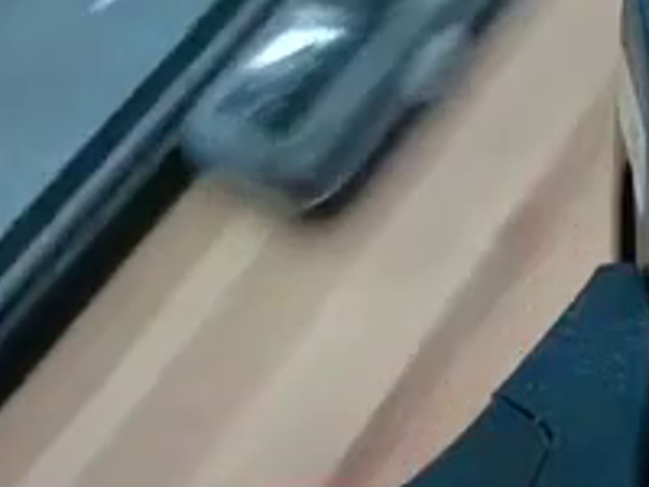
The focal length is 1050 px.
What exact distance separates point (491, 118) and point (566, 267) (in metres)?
0.08

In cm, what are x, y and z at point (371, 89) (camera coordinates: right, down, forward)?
(1.9, -6.0, 41.1)

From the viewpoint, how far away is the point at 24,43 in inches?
84.57

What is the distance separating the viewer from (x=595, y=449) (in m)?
0.07

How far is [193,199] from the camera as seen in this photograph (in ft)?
1.53

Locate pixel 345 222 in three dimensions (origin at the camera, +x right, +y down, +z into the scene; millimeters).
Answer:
(10, -9, 422)

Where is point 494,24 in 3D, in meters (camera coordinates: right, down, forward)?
(0.073, -0.094, 0.441)

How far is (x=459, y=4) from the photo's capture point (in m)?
0.42

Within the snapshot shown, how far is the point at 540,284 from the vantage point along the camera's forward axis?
0.36 metres

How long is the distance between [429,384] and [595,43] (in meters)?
0.15

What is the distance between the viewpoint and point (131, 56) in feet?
6.53

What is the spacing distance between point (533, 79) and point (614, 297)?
0.34m

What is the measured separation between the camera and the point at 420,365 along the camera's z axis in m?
0.37

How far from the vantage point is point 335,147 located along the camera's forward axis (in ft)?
1.33

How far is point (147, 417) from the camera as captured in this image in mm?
416

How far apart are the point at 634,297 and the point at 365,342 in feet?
0.98
